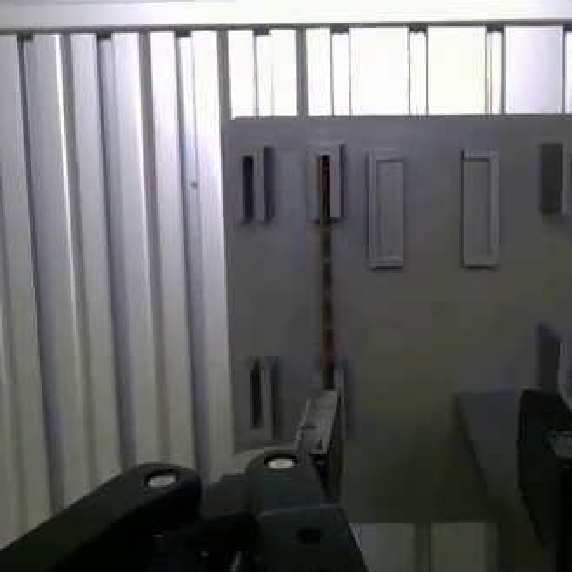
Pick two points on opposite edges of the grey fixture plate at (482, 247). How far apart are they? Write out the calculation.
Real span ~ 21.3 cm
Edges: (432, 116), (436, 518)
Span in pixels = sqrt((436 - 432)**2 + (518 - 116)**2) = 402 px
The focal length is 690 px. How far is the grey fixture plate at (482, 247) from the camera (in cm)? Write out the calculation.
Depth = focal length * real span / span in pixels = 690 * 21.3 / 402 = 36.6 cm
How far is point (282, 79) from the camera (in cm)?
34.8
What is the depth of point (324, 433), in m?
0.129
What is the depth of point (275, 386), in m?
0.355
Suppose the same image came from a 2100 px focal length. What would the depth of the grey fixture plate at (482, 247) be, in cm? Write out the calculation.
Depth = focal length * real span / span in pixels = 2100 * 21.3 / 402 = 111.3 cm
